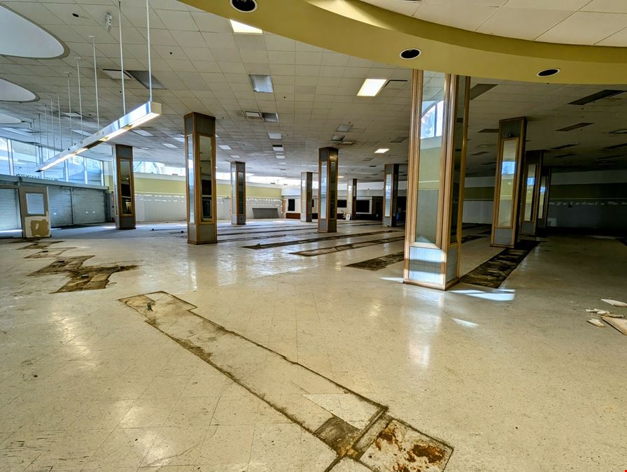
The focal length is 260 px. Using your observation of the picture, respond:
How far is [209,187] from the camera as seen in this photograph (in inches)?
366

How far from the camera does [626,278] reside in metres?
5.30

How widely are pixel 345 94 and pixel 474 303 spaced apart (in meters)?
5.86

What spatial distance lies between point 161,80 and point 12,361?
21.6ft

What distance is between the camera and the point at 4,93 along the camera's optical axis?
7375 millimetres

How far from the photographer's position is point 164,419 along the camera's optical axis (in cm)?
163

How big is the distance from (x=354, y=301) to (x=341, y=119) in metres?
7.23

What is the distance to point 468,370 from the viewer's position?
219cm

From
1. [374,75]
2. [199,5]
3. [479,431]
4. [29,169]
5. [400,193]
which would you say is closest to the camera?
[479,431]

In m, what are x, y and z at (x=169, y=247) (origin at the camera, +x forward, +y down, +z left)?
(8.23, 0.37, 4.49)

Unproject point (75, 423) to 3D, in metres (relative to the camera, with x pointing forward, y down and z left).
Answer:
(1.59, 1.13, 1.44)

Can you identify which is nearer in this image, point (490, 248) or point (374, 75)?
point (374, 75)

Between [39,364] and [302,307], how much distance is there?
2531mm

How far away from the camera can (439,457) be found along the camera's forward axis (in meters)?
1.40

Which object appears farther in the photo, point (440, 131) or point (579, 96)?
point (579, 96)

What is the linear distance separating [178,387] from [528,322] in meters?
3.82

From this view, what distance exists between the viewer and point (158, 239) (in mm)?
10109

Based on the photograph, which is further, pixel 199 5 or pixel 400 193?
pixel 400 193

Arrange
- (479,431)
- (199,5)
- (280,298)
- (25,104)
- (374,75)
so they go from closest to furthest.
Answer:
(479,431), (199,5), (280,298), (374,75), (25,104)

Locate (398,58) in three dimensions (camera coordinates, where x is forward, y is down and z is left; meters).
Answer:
(3.14, -2.12, -1.01)

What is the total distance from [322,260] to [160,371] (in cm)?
491

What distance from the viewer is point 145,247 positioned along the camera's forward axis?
829 centimetres

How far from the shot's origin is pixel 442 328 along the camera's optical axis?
301 cm
